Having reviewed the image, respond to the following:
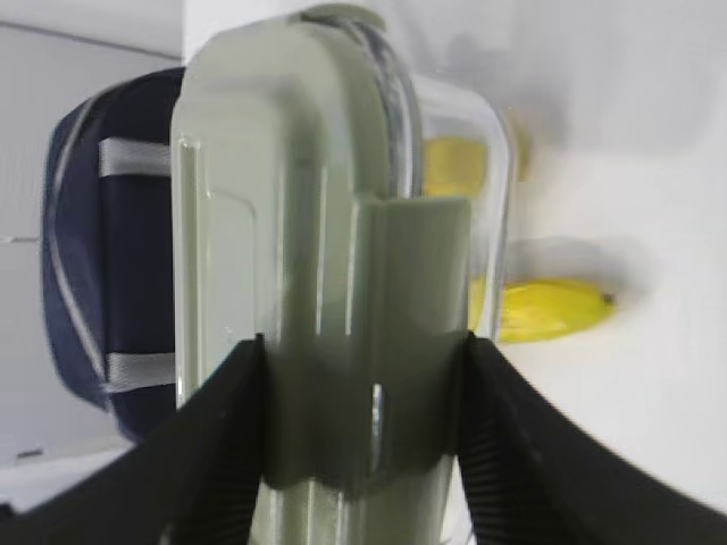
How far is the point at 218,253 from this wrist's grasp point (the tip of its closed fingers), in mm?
44

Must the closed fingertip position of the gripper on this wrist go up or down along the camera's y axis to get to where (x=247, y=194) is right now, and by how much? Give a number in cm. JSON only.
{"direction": "up", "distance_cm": 3.7}

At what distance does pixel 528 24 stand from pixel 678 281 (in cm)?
17.3

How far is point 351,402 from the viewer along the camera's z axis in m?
0.097

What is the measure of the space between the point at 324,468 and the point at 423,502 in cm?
2.0

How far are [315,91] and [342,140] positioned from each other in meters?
0.012

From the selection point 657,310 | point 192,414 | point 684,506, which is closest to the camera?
point 684,506

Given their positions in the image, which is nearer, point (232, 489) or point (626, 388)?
point (232, 489)

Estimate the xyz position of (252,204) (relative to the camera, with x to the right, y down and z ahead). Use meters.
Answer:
(-0.023, -0.009, 0.113)

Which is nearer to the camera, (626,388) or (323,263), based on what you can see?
(323,263)

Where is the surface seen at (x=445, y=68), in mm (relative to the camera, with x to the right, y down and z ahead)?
(56, -129, 393)

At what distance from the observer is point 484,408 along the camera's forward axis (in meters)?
0.091

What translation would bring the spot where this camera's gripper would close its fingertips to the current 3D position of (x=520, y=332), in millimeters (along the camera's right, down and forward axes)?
(83, 17, 174)

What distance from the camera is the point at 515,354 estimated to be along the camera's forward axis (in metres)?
0.338

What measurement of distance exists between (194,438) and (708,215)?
25.1 cm

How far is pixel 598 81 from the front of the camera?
0.972 ft

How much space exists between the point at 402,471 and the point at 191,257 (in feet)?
0.265

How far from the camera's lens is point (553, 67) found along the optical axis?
319 mm

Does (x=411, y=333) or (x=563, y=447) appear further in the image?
(x=411, y=333)

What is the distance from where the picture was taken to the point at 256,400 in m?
0.097

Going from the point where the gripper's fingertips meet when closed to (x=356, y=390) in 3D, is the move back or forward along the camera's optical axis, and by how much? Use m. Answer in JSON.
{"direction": "back", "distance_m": 0.025}

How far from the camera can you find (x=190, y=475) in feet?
0.227

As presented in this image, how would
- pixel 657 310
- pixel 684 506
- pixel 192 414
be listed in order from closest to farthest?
pixel 684 506
pixel 192 414
pixel 657 310

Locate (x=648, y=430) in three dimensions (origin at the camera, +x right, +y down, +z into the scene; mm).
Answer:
(136, 87, 271)

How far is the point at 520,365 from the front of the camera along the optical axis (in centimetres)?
33.5

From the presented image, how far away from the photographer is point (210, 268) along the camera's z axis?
0.457ft

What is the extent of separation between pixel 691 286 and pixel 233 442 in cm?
24.2
